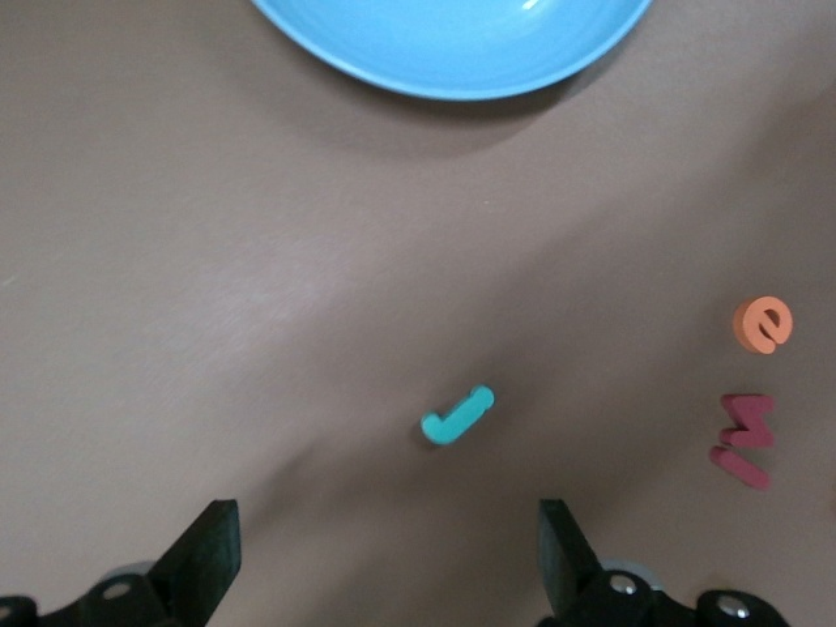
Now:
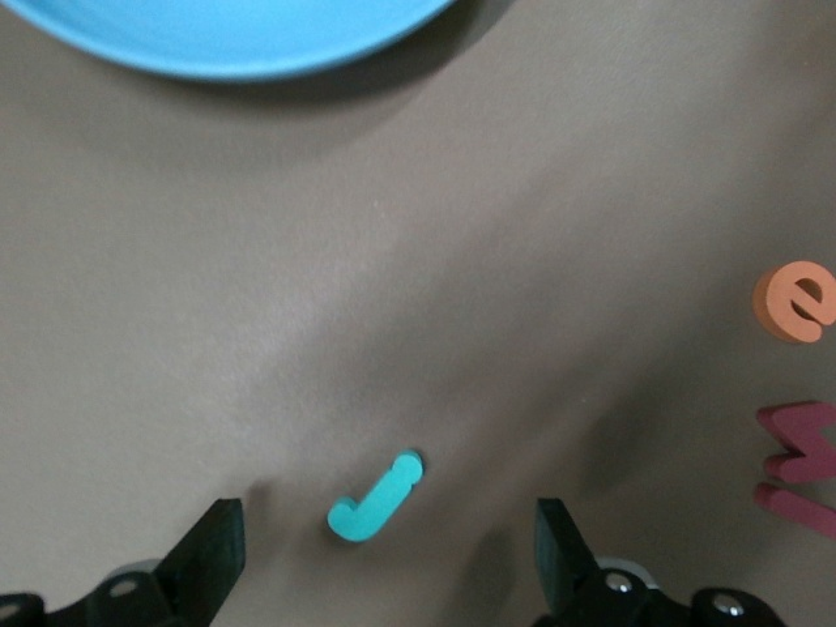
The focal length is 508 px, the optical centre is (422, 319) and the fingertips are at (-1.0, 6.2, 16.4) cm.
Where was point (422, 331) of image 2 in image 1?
[504, 301]
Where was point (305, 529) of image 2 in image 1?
[397, 433]
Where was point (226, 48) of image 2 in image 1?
[400, 66]
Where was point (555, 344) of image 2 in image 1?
[594, 327]
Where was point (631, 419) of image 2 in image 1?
[636, 389]
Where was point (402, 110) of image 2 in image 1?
[516, 135]
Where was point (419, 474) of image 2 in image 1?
[491, 402]
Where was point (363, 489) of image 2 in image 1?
[447, 409]
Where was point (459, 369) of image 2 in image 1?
[526, 332]
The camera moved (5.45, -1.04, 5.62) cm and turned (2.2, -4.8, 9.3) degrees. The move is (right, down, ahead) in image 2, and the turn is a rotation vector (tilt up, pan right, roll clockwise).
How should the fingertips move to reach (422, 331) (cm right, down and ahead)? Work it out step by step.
Same point in image 1: (504, 301)
Lens distortion: small
Corrected for the turn = (504, 301) rotated by (-2.2, 4.8, -9.3) degrees = (546, 304)
Parallax in x = 546 - 422 = 124 px
Pixels from centre = 546 - 422 = 124 px
Depth = (focal length * move right - pixels from centre * move ahead) / parallax = (508 * 5.45 - 124 * 5.62) / 124 = (2768.6 - 696.88) / 124 = 2071.72 / 124 = 16.7 cm
Right of the camera = (x - centre x) * depth / focal length = (422 - 422) * 16.7 / 508 = 0.0 cm
Down from the camera = (y - centre y) * depth / focal length = (331 - 319) * 16.7 / 508 = 0.4 cm
Offset = (right, down, depth) - fingertips = (0.0, 0.4, 16.7) - (-1.0, 6.2, 16.4) = (1.0, -5.8, 0.3) cm
If I closed now, would that point be between the fingertips? no
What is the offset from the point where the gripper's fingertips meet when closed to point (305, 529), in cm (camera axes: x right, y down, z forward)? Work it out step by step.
Same point in image 1: (397, 433)
Lens distortion: small
Corrected for the turn = (397, 433) rotated by (-2.2, 4.8, -9.3) degrees = (460, 453)
Parallax in x = 460 - 305 = 155 px
Pixels from centre = 460 - 422 = 38 px
Depth = (focal length * move right - pixels from centre * move ahead) / parallax = (508 * 5.45 - 38 * 5.62) / 155 = (2768.6 - 213.56) / 155 = 2555.04 / 155 = 16.5 cm
Right of the camera = (x - centre x) * depth / focal length = (305 - 422) * 16.5 / 508 = -3.8 cm
Down from the camera = (y - centre y) * depth / focal length = (529 - 319) * 16.5 / 508 = 6.8 cm
Offset = (right, down, depth) - fingertips = (-3.8, 6.8, 16.5) - (-1.0, 6.2, 16.4) = (-2.8, 0.6, 0.1) cm
If I closed now, would that point be between the fingertips? maybe
